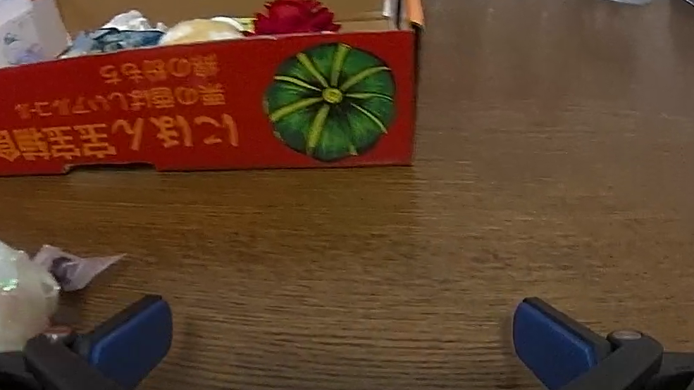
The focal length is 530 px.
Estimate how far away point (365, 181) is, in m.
0.243
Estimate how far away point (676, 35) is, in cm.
40.7
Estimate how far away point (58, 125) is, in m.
0.243
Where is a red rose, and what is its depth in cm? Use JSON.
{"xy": [289, 14], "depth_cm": 29.9}
